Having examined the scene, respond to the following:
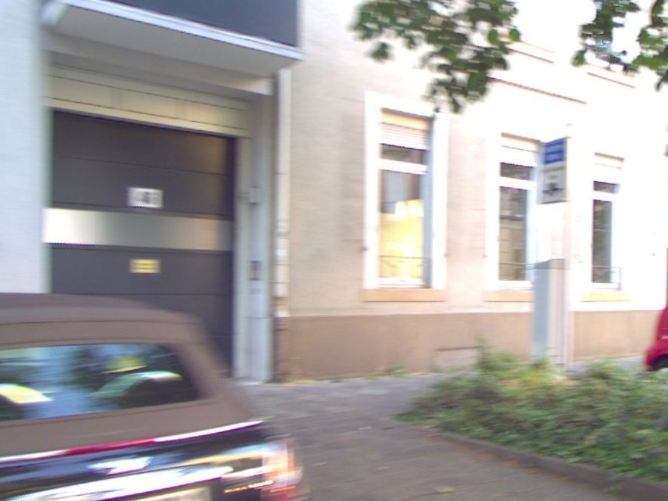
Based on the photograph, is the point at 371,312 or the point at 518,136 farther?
the point at 518,136

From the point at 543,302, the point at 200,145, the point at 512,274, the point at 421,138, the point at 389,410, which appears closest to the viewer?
the point at 389,410

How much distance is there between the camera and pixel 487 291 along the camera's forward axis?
11.7m

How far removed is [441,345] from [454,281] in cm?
97

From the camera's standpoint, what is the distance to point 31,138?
805 centimetres

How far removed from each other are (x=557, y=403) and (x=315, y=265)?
4.25m

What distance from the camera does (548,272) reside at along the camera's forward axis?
8.60m

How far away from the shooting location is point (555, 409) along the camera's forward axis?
20.8 feet

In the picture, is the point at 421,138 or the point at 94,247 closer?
the point at 94,247

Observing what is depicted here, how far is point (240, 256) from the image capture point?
32.6 ft

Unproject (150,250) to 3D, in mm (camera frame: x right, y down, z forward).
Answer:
(-2185, 10, 9401)

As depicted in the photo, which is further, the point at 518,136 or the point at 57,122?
the point at 518,136

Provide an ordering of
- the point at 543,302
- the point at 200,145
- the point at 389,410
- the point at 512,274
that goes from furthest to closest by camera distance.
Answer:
the point at 512,274
the point at 200,145
the point at 543,302
the point at 389,410

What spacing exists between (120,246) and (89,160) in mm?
1006

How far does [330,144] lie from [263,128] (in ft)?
3.03

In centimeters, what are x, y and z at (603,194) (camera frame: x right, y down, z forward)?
(502, -100, 1360)

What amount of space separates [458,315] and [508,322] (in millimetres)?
1115

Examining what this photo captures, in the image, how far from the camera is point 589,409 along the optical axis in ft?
20.0

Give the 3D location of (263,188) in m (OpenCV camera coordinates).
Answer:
(-0.86, -0.75, 9.68)

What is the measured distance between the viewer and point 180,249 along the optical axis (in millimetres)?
9589

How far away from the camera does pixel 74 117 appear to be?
355 inches

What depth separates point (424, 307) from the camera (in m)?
10.9

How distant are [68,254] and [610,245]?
9.81 m
